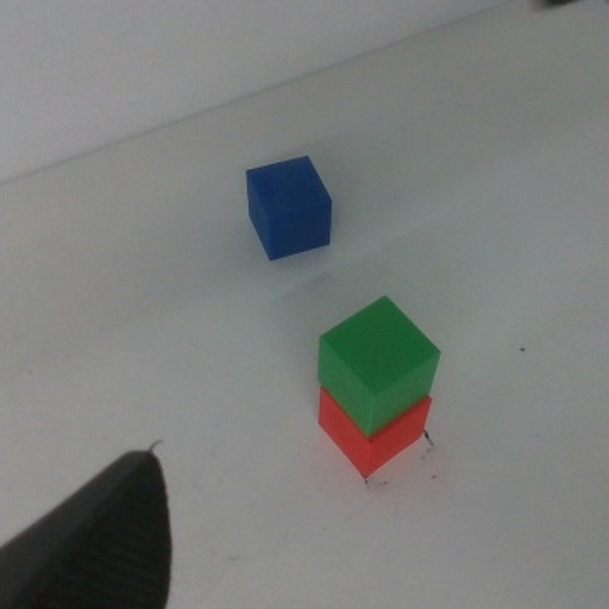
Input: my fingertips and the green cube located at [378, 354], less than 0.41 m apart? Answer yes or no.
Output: Yes
